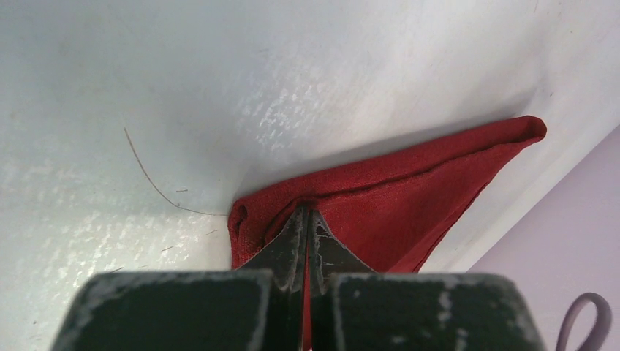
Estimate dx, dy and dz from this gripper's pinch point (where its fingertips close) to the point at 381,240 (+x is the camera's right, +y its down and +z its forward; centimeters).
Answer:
(4.8, 2.5, 6.0)

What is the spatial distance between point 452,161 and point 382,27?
0.359ft

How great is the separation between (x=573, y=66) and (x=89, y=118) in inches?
12.79

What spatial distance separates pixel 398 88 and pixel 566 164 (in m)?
0.645

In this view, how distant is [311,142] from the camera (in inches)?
4.97

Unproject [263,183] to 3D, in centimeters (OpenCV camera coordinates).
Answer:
(-1.9, 0.3, 12.5)

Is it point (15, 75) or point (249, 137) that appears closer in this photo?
point (15, 75)

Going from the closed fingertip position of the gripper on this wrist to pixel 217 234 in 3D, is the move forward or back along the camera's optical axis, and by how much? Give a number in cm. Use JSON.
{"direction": "back", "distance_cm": 2.0}

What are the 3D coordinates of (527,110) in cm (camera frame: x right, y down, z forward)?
(17.7, -5.4, 25.5)

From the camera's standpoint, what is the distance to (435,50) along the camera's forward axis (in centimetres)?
13.3

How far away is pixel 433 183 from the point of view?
7.59 inches

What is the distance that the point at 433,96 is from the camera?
0.156m

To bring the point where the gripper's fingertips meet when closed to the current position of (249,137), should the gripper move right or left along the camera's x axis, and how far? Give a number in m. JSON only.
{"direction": "left", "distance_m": 0.019}

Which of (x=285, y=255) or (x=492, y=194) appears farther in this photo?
(x=492, y=194)

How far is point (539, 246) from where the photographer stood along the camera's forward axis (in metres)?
0.754

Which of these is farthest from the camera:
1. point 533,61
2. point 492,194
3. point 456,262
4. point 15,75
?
point 456,262

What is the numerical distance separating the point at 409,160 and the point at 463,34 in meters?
0.064

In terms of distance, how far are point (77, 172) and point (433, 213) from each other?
0.208 m

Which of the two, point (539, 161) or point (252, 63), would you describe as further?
point (539, 161)

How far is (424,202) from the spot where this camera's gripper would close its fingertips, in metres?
0.095

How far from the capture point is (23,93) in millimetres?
64

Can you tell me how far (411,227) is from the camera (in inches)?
8.64

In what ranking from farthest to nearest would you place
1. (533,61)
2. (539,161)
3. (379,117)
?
1. (539,161)
2. (533,61)
3. (379,117)

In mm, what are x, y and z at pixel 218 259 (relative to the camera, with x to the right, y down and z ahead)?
(-42, 37, 141)

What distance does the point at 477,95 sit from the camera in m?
0.184

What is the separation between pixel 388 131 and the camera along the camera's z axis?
0.503 ft

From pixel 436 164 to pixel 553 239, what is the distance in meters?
0.765
